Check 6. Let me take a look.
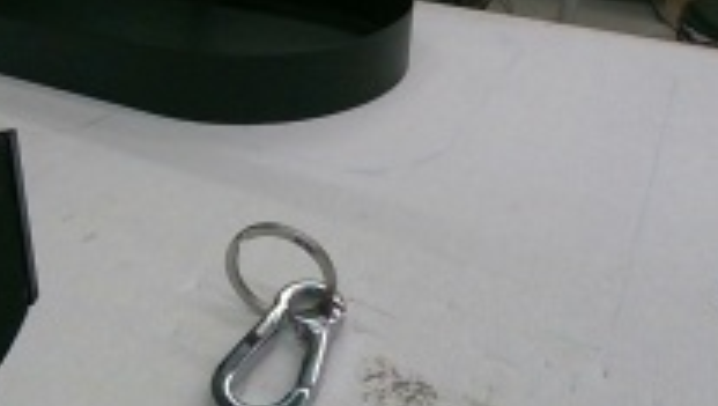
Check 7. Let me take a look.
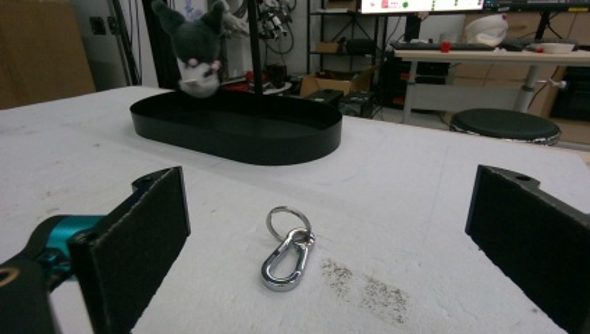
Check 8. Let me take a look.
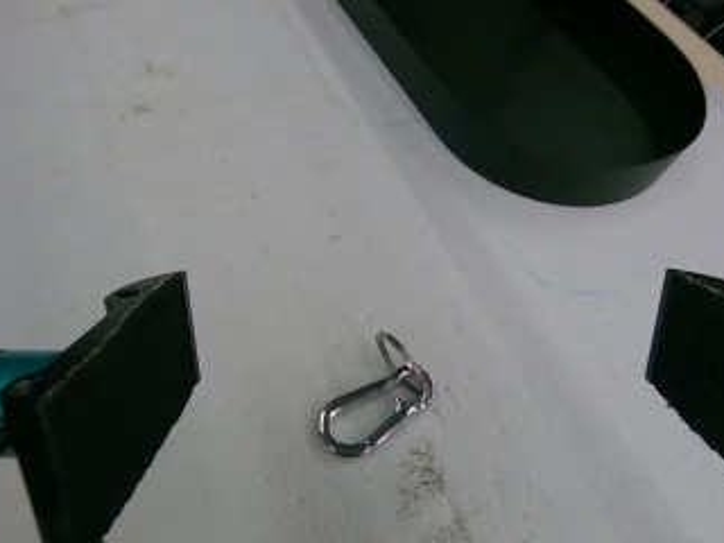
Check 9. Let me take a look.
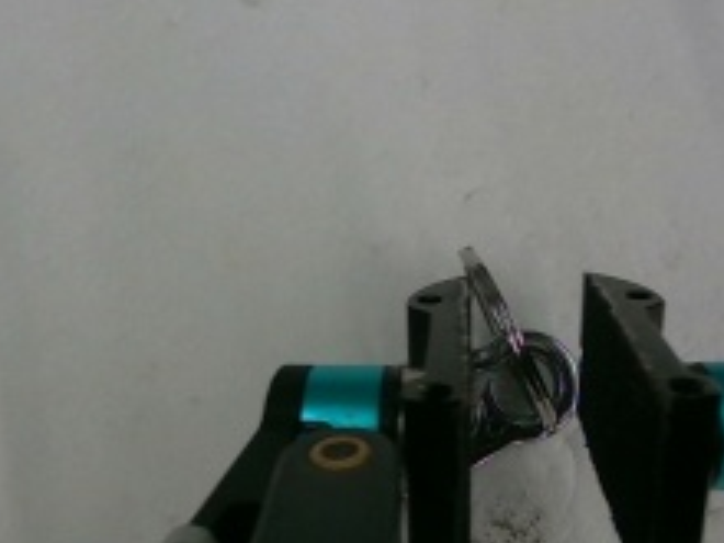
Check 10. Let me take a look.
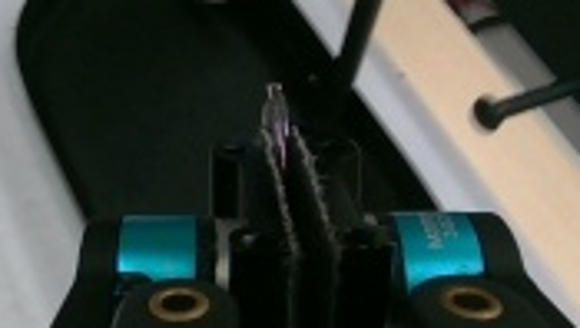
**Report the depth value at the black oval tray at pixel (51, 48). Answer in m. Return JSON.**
{"answer_m": 0.394}

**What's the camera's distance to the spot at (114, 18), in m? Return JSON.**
{"answer_m": 0.411}

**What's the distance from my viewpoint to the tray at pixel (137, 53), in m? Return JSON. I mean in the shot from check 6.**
{"answer_m": 0.292}

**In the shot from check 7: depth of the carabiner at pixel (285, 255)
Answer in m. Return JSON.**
{"answer_m": 0.188}

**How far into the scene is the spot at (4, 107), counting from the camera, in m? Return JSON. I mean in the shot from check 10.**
{"answer_m": 0.372}

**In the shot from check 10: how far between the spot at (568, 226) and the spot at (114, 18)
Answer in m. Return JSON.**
{"answer_m": 0.277}

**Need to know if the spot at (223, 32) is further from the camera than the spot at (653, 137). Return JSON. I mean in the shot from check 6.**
{"answer": true}

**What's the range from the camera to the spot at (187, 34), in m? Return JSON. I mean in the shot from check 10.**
{"answer_m": 0.414}

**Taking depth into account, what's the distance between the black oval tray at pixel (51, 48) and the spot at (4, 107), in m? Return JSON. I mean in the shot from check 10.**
{"answer_m": 0.045}

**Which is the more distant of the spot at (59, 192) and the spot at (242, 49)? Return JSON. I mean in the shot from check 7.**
{"answer": "spot at (242, 49)"}

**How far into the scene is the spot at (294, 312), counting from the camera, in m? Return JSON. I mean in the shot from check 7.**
{"answer_m": 0.152}

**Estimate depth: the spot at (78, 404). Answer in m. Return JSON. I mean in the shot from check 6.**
{"answer_m": 0.173}

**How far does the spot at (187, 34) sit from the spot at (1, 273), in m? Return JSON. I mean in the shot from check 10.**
{"answer_m": 0.171}

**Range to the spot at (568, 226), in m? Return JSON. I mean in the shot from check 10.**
{"answer_m": 0.405}

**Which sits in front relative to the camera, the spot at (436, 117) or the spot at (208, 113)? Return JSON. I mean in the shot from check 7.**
{"answer": "spot at (208, 113)"}

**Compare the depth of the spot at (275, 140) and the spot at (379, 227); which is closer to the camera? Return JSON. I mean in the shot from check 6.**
{"answer": "spot at (379, 227)"}

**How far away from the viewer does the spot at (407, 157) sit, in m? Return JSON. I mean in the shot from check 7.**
{"answer_m": 0.318}

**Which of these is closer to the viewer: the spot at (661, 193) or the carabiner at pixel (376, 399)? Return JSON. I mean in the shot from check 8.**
{"answer": "carabiner at pixel (376, 399)"}

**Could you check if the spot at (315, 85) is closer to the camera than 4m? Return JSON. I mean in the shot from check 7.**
{"answer": true}

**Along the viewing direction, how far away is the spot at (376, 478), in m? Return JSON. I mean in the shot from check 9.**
{"answer_m": 0.063}

